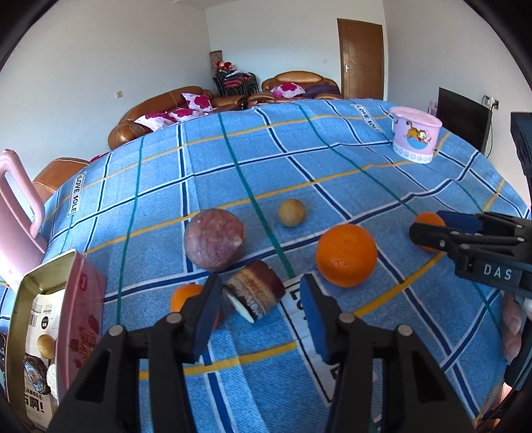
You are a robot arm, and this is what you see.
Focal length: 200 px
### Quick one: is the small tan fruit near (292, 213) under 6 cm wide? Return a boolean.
True

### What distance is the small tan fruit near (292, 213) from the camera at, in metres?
0.180 m.

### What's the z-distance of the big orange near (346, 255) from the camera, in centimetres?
12.6 cm.

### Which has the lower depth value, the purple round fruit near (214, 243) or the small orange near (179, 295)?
The small orange.

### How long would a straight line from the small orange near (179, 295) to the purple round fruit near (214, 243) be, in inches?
1.7 in.

